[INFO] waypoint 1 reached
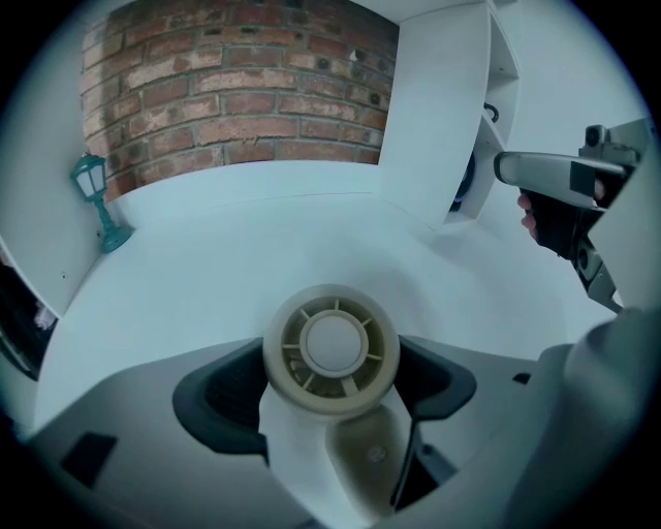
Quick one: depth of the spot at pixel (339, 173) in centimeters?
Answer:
roughly 37.4 cm
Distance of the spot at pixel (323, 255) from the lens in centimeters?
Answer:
roughly 21.0 cm
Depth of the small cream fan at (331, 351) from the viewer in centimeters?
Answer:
roughly 8.0 cm
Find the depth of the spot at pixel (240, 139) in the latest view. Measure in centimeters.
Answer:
roughly 28.6 cm
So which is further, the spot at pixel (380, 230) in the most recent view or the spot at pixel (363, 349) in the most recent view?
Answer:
the spot at pixel (380, 230) in the most recent view
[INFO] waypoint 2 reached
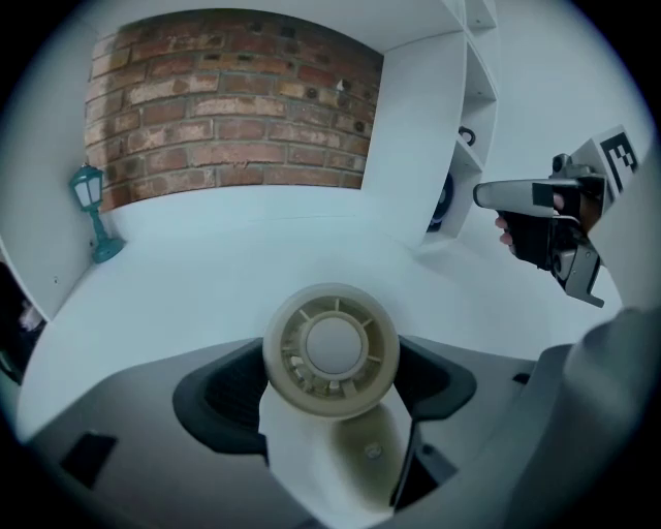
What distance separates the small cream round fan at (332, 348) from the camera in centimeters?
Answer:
roughly 7.9 cm
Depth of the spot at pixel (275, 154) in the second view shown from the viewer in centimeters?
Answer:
roughly 36.0 cm
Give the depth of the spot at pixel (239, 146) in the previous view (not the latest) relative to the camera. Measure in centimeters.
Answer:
roughly 29.4 cm
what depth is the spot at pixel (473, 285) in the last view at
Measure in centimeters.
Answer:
roughly 27.7 cm
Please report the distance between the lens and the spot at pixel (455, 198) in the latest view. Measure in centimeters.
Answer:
roughly 41.3 cm
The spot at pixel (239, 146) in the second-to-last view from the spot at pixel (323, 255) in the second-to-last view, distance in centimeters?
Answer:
roughly 35.3 cm
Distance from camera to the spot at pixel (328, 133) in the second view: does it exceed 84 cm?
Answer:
no
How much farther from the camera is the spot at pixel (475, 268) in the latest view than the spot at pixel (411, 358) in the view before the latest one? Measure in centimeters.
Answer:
26.4 cm
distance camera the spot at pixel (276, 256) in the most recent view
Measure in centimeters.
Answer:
roughly 25.1 cm
